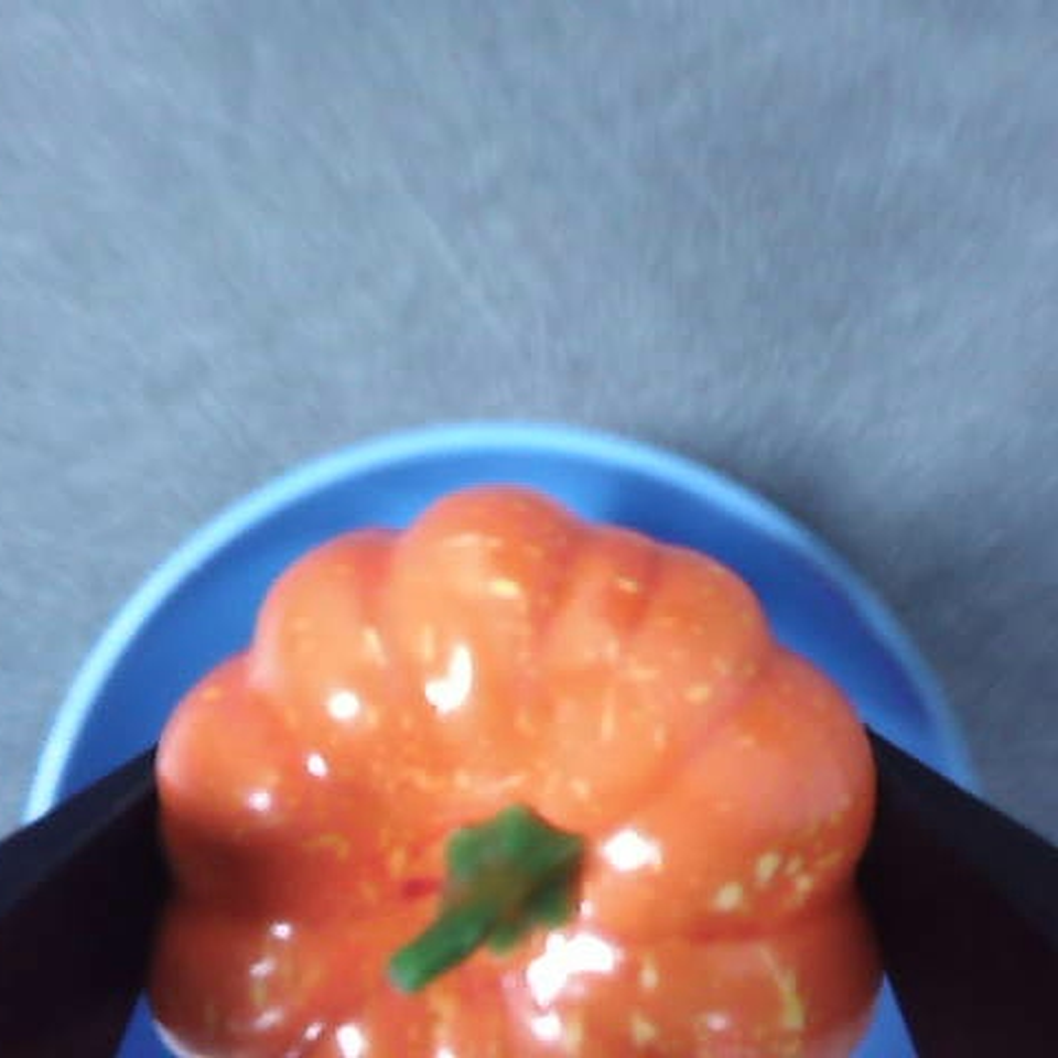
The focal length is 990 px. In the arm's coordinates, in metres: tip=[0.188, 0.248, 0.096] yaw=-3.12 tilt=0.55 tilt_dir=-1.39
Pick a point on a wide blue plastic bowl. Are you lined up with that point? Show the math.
Wide blue plastic bowl: pixel (190, 616)
Where the gripper would land: (521, 764)
Offset right in the picture: about -0.053 m
Offset up in the picture: about 0.020 m
Picture right, in the arm's axes = (cos(yaw), sin(yaw)) = (cos(-3.12), sin(-3.12)) = (-1.000, -0.022)
Picture up, in the arm's axes = (-sin(yaw), cos(yaw)) = (0.022, -1.000)
Move = offset right * picture right + offset up * picture up = -0.053 * (-1.000, -0.022) + 0.020 * (0.022, -1.000) = (0.053, -0.019) m
Goal = tip + move = (0.188, 0.248) + (0.053, -0.019) = (0.241, 0.229) m
Distance to move = sqrt(0.053^2 + (-0.019)^2) = 0.056 m
Lined up (within 0.02 m)? 0.056 >= 0.02, so no
